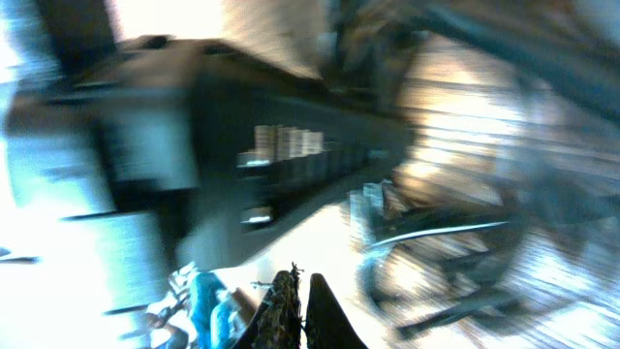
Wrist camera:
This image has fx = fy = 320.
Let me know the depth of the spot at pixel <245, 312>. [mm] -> It's about 501 millimetres away.
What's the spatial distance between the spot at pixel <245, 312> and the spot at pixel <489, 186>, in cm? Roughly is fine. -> approx 48 centimetres
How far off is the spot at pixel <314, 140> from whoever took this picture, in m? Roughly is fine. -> Somewhere near 0.10 metres.
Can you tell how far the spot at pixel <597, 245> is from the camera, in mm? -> Depth: 90 millimetres.
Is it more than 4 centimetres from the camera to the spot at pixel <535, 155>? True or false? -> true
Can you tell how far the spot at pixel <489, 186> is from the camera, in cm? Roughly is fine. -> Its depth is about 11 centimetres.
